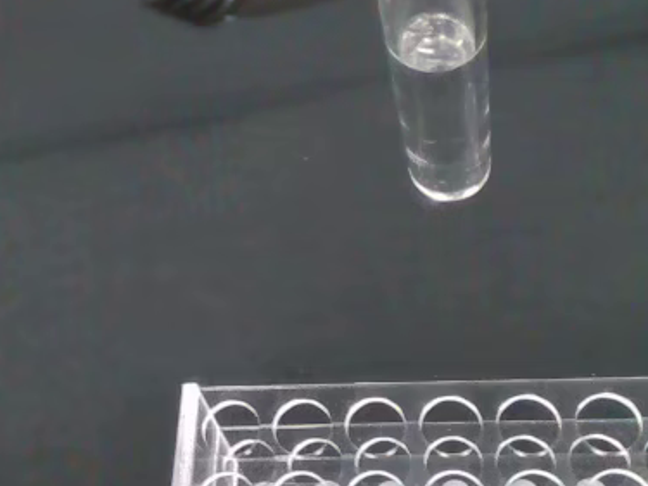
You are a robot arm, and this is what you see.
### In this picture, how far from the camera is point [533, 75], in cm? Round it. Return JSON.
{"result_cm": 50}

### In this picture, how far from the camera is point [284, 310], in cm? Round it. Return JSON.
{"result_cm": 45}

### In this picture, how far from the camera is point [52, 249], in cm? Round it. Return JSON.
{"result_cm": 48}

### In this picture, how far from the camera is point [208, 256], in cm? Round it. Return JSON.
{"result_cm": 47}

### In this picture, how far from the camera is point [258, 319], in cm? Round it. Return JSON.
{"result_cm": 45}

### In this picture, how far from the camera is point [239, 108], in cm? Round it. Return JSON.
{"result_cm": 51}

